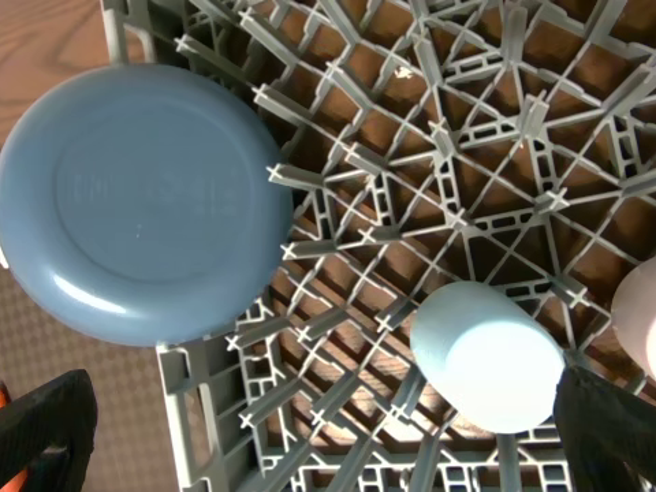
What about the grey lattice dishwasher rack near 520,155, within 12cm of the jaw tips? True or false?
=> False
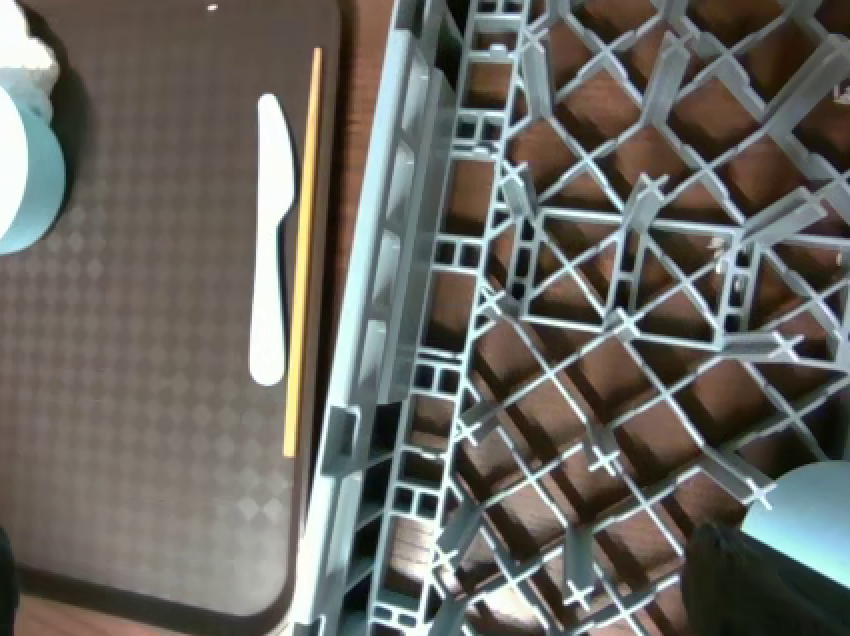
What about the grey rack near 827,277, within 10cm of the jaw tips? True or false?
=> False
